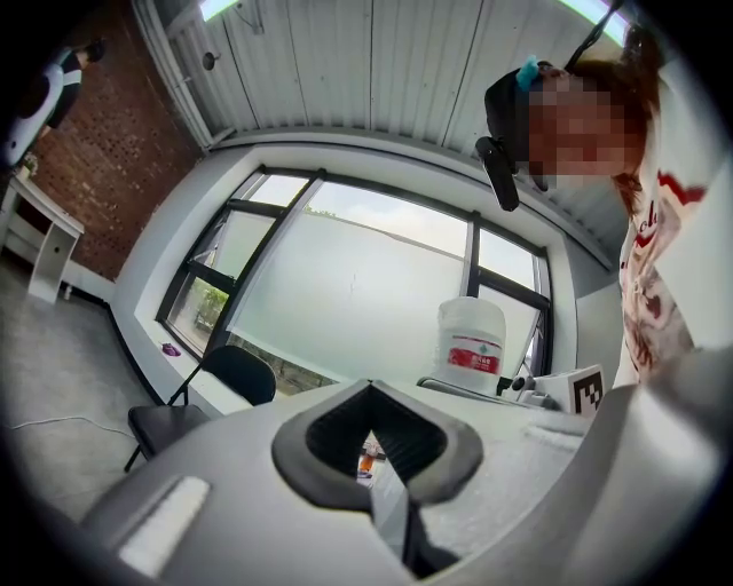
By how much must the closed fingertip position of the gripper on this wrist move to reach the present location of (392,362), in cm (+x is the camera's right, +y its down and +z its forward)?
(15.5, 39.9, 98.1)

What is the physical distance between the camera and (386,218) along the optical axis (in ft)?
4.855

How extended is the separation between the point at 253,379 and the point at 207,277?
3.841 ft

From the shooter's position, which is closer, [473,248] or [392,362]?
[392,362]

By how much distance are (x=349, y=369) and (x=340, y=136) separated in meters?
1.984

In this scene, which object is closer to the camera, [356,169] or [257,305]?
[257,305]

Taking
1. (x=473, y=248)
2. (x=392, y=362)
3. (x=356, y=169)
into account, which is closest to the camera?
(x=392, y=362)

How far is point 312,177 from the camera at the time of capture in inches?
60.50

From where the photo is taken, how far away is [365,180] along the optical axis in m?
1.589

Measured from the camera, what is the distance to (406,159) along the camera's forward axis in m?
1.282

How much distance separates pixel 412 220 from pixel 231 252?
69.66 inches

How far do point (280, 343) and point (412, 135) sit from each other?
2.096 metres

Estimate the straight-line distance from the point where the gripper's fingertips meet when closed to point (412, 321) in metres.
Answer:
1.117

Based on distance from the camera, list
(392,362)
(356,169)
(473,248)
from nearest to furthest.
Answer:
(392,362), (473,248), (356,169)

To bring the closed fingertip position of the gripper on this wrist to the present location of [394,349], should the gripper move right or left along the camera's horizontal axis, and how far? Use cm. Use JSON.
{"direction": "right", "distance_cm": 17.2}

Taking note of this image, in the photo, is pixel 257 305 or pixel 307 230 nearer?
pixel 257 305

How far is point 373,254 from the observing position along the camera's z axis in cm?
133.9

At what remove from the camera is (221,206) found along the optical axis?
1.442m

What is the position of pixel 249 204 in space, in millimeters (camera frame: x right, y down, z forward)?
(-1230, -935, 1473)

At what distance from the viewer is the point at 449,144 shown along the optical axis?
1.188m

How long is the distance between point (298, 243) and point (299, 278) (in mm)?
339

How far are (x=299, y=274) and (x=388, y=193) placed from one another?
1142 mm

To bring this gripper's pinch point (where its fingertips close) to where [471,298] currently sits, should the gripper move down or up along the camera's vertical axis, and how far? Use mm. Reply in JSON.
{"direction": "up", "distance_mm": 38}

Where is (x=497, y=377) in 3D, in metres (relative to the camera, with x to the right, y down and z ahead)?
(0.430, 0.276, 0.460)

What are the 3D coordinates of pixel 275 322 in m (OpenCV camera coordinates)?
(-0.674, 0.208, 1.171)

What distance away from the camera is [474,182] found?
3.996ft

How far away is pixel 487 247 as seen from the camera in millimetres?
1417
